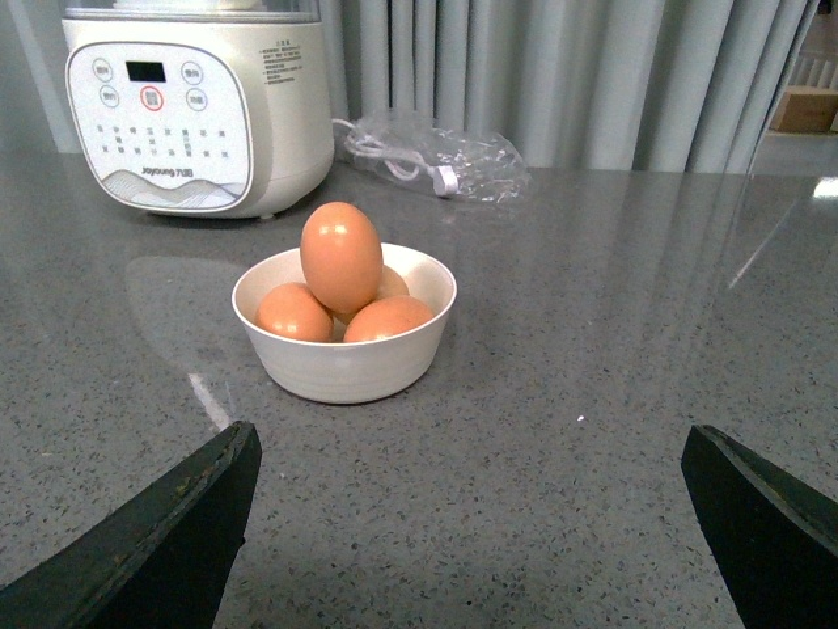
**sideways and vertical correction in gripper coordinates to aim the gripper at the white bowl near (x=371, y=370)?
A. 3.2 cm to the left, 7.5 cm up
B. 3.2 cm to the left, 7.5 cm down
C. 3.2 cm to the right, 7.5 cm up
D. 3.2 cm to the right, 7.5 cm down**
B

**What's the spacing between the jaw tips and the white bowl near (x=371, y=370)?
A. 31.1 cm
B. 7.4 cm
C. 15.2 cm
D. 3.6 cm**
C

